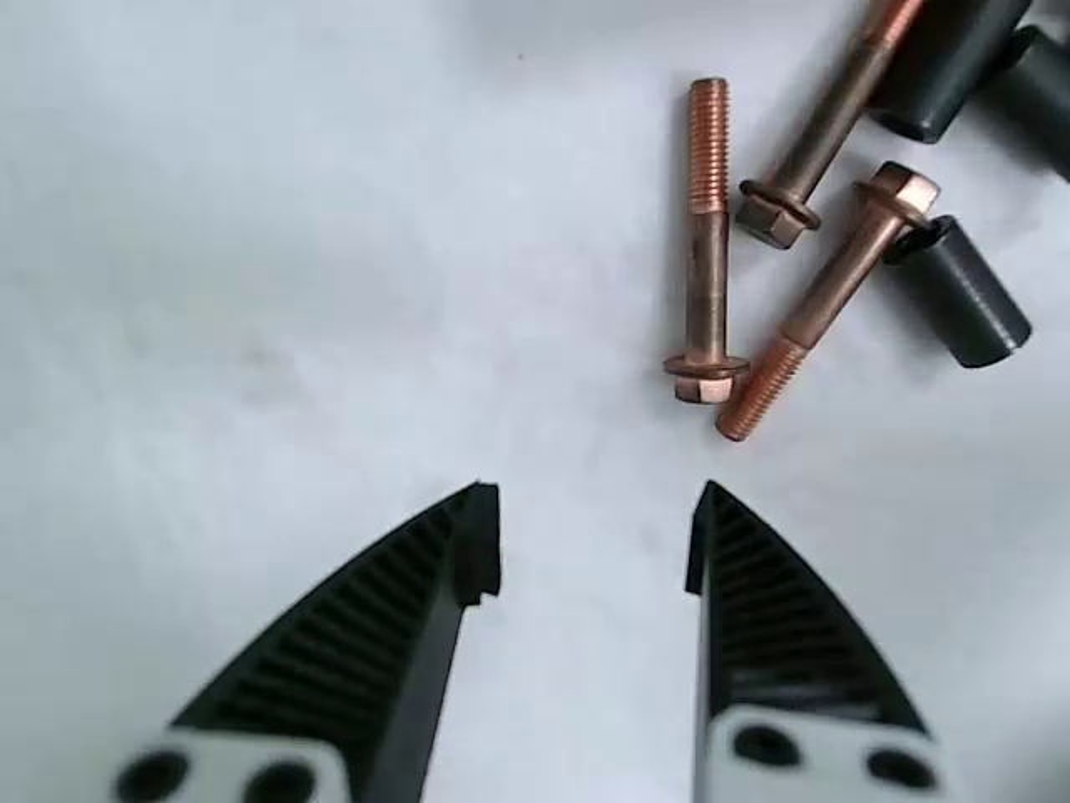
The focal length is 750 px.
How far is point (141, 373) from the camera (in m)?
0.206
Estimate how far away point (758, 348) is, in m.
0.198
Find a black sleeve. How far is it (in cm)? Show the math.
Position in the image: (970, 301)
Opposite edges: (913, 231), (1004, 359)
Span in the image = √((1004 − 913)² + (359 − 231)²) = 157 px
True span ≈ 3.8 cm
Distance = focal length × true span / span in the image = 750 × 3.8 / 157 = 18.2 cm
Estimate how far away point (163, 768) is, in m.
0.073
